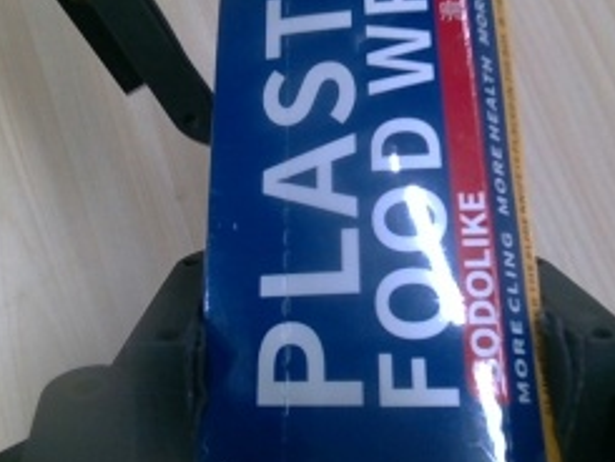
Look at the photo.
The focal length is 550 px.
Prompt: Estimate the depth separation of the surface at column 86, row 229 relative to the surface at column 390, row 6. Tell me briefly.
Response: Around 150 millimeters, I think.

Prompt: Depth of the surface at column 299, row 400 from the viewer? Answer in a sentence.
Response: The depth is 72 millimeters.

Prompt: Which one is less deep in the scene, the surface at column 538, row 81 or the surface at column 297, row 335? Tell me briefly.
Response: Going with the surface at column 297, row 335.

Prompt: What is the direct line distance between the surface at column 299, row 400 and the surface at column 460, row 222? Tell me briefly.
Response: 34 millimeters

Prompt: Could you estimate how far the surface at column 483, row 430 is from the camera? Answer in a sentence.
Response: Its depth is about 69 millimeters.

